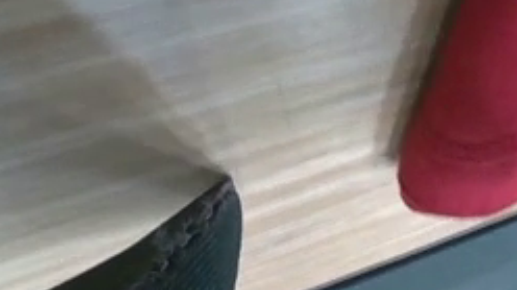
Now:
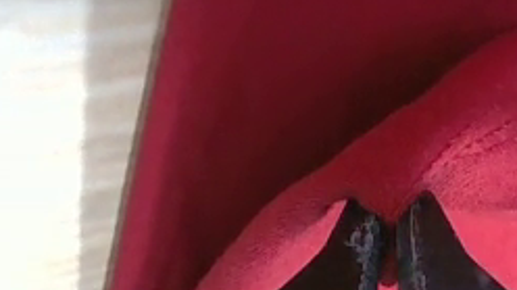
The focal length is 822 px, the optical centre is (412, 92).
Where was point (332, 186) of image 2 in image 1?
moved
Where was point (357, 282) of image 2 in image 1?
on the gripper
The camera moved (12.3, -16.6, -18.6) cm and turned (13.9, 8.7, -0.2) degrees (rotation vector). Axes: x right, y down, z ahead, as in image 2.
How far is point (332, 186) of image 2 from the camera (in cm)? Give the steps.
Match in image 1: it moved, so can't triangulate
Depth by eye: about 16.1 cm
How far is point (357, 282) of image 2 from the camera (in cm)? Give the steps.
Match in image 1: it moves with the camera, so can't triangulate
Depth by eye: about 9.5 cm
